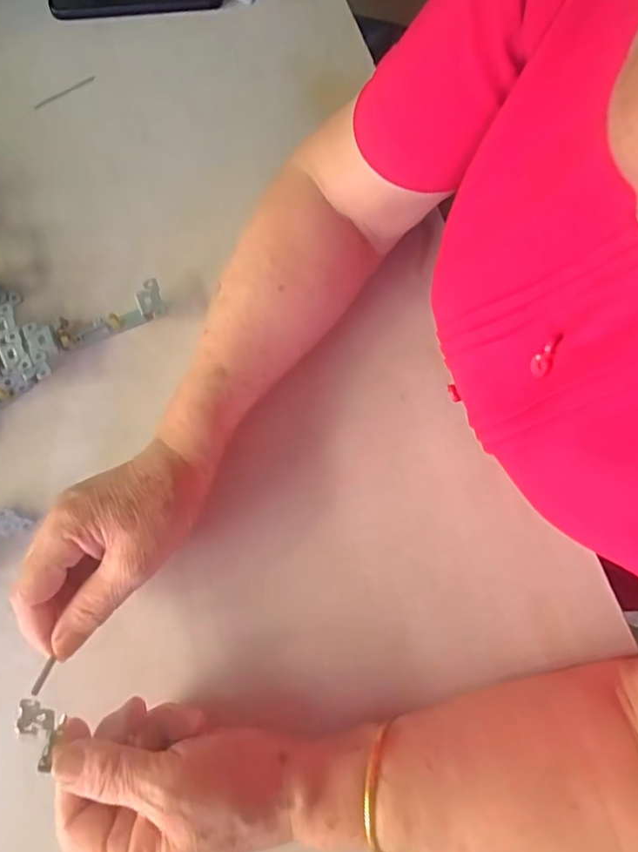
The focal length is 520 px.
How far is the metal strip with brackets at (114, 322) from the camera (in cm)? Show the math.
Edges: (55, 343), (162, 295)
Real size ≈ 9.1 cm
Apparent size = √((162 − 55)² + (343 − 295)²) = 117 px
Depth = focal length × real size / apparent size = 520 × 9.1 / 117 = 40.4 cm
